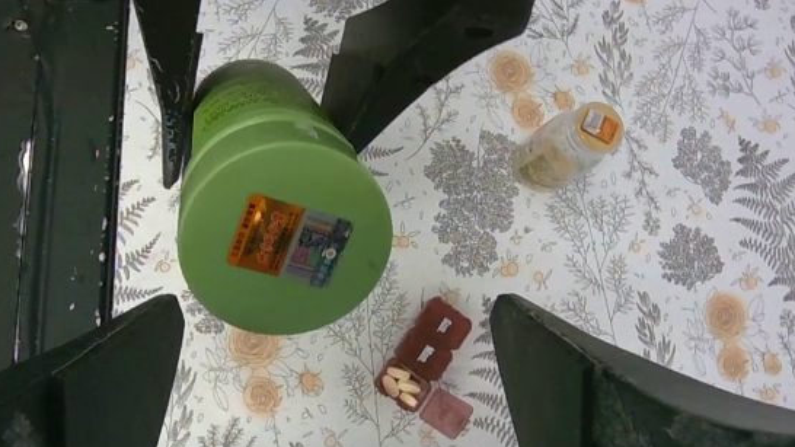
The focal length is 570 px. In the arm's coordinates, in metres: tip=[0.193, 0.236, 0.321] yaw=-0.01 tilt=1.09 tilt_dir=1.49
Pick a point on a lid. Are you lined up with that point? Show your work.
Lid: at (444, 412)
Going straight down, the gripper lands at: (332, 311)
Offset right in the image ~ 0.119 m
Offset up in the image ~ -0.051 m
Image right, in the arm's axes = (cos(yaw), sin(yaw)) = (cos(-0.01), sin(-0.01)) = (1.000, -0.010)
Image up, in the arm's axes = (-sin(yaw), cos(yaw)) = (0.010, 1.000)
Move = offset right * image right + offset up * image up = 0.119 * (1.000, -0.010) + (-0.051) * (0.010, 1.000) = (0.118, -0.052) m
New position = tip + move = (0.193, 0.236) + (0.118, -0.052) = (0.311, 0.184) m
Length of the move = sqrt(0.118**2 + (-0.052)**2) = 0.129 m
Lined up (within 0.02 m)? 0.129 >= 0.02, so no
